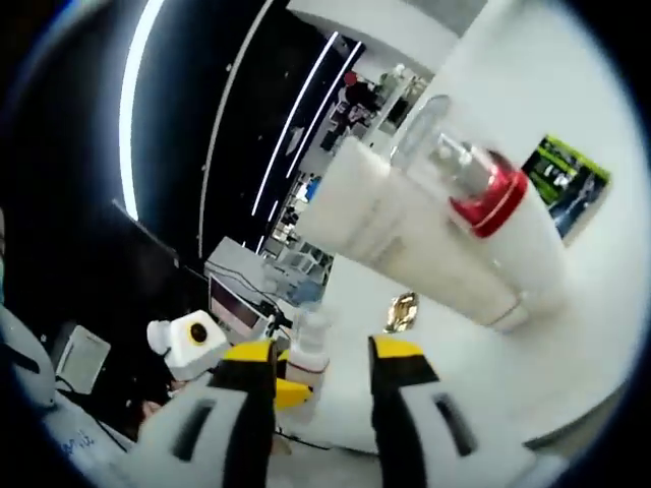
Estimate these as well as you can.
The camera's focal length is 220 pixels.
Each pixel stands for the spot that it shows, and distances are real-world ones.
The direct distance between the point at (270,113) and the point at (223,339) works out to 4.27m.
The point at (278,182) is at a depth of 5.77m.
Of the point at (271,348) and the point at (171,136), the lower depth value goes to the point at (271,348).
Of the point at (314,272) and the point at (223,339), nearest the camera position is the point at (223,339).
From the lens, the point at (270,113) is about 3.47m away.
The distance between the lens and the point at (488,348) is 0.13m.
